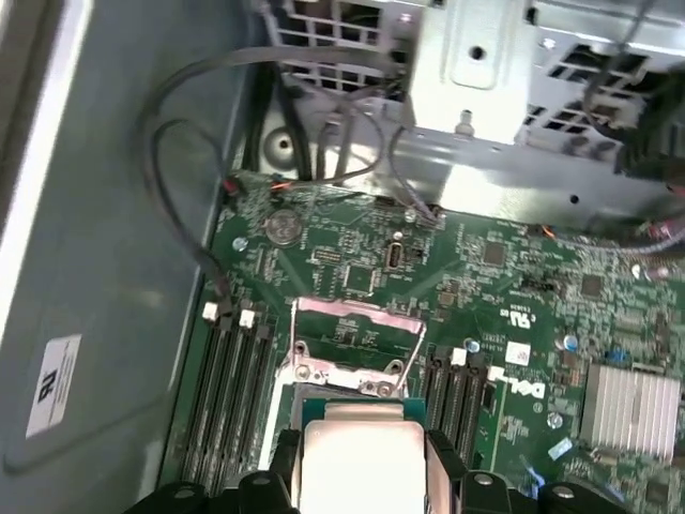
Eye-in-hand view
- Guess how far the finned heatsink seen at [632, 407] is from the lens. [centimeters]
- 22.5 cm.
- Guess how far the spot at pixel [647, 168] is from the lens. [centimeters]
- 19.2 cm.
- Guess how far the spot at pixel [135, 477] is from the lens. [centimeters]
- 21.4 cm.
- Guess how far the spot at pixel [341, 99] is from the lens. [centimeters]
- 26.6 cm.
